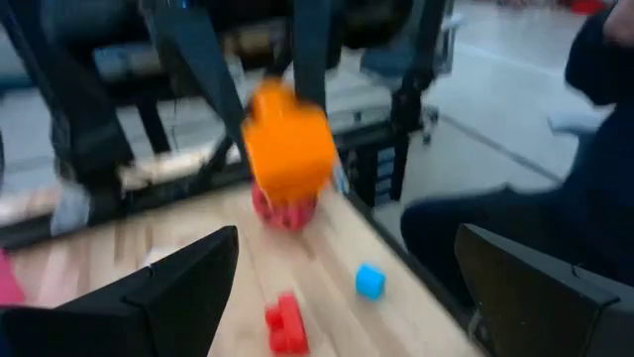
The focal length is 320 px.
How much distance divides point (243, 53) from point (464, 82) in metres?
3.526

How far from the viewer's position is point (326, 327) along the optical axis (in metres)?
0.368

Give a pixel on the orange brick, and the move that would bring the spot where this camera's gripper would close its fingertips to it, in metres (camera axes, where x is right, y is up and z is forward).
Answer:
(287, 148), offset (-0.022, 0.031, 0.005)

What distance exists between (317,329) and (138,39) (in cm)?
32.8

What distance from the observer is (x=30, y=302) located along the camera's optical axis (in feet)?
1.343

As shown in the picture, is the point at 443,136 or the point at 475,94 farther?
the point at 475,94

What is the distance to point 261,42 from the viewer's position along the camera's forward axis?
0.593ft

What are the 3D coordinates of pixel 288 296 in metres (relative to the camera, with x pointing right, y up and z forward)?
(-0.035, -0.131, 0.368)

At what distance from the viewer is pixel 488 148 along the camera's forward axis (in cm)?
224.4

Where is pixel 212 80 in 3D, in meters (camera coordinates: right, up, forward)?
(-0.051, 0.048, 0.152)

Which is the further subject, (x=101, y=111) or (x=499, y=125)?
(x=499, y=125)

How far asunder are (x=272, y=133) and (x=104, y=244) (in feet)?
1.636

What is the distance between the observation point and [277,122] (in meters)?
0.125

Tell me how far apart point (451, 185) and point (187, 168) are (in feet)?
5.513

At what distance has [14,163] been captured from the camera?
7.446 feet

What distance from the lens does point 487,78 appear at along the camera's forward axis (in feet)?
10.740

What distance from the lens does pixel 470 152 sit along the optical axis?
87.46 inches

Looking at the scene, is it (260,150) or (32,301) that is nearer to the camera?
(260,150)
